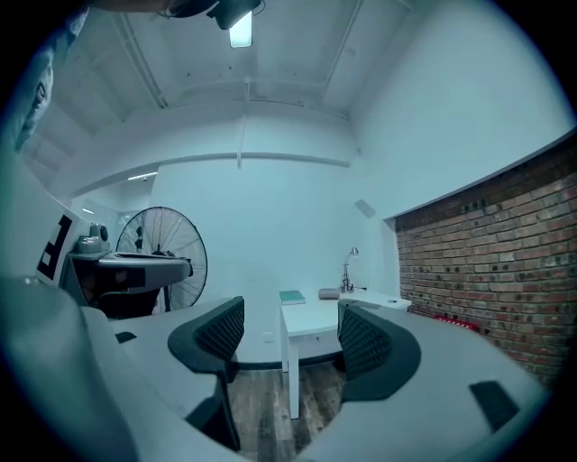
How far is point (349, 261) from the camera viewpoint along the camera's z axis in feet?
4.05

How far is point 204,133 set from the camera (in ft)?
4.02

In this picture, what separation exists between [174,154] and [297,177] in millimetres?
1406

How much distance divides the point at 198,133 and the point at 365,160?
6.401 feet

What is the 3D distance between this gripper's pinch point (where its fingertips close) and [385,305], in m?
0.92

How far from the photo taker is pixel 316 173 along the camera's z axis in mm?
1377

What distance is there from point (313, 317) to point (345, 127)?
216.0 centimetres

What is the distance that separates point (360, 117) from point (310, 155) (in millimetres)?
933

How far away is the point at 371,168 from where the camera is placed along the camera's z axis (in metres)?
1.27

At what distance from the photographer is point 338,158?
1.38 m

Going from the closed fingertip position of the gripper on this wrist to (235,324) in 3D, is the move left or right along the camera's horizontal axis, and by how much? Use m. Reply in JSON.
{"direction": "left", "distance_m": 0.027}

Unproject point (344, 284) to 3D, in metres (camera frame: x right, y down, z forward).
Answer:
(0.476, 0.456, 1.086)

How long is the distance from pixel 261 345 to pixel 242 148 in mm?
1889

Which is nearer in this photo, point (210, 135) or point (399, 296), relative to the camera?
point (399, 296)

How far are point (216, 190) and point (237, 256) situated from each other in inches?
26.08

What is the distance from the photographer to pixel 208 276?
1037 millimetres

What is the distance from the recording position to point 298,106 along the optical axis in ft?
4.87

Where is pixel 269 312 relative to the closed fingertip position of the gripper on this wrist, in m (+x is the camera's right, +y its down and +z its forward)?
(-0.165, 0.630, 0.943)

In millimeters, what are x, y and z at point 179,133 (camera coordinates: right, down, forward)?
(-1344, -1199, 1186)

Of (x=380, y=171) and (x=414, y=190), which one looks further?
(x=380, y=171)

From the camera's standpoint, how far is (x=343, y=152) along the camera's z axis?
1.41 metres

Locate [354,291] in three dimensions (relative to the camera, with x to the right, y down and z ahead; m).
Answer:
(0.574, 0.522, 1.081)

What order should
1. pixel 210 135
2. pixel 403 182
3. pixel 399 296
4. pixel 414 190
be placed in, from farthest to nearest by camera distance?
pixel 210 135
pixel 399 296
pixel 403 182
pixel 414 190

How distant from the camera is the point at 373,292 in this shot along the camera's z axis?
966mm

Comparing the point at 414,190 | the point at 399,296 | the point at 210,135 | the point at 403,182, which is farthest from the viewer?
the point at 210,135

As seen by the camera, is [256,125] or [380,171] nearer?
[380,171]

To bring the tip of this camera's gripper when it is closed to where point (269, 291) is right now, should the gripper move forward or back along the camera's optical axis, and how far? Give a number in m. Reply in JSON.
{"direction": "forward", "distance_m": 0.981}
